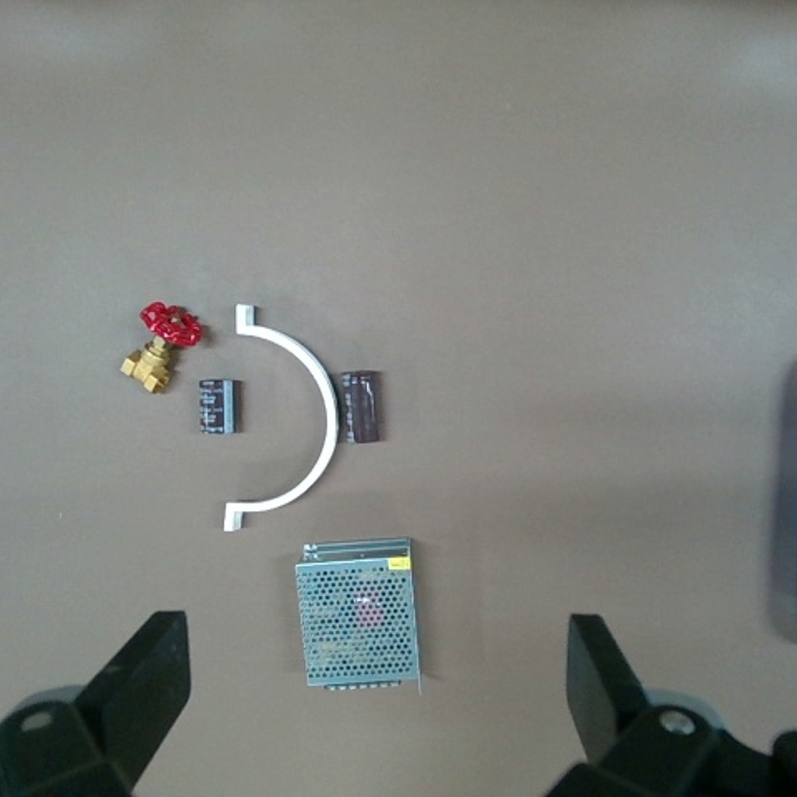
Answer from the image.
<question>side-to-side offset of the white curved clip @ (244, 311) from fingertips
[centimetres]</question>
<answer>14.0 centimetres to the left</answer>
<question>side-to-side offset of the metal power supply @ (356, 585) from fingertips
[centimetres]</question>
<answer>4.4 centimetres to the left</answer>
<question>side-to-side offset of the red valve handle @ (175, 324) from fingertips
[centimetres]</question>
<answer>19.3 centimetres to the left</answer>
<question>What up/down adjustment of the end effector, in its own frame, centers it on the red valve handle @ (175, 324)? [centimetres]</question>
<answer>9.7 centimetres up</answer>
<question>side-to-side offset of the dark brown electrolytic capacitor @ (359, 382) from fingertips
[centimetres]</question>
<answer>4.2 centimetres to the left</answer>
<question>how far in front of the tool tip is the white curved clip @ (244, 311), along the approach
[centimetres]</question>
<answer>39.9 centimetres</answer>
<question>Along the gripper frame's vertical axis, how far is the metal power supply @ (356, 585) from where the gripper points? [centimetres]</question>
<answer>12.4 centimetres down</answer>
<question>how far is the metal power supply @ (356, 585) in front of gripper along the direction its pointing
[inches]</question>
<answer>14.7 inches</answer>
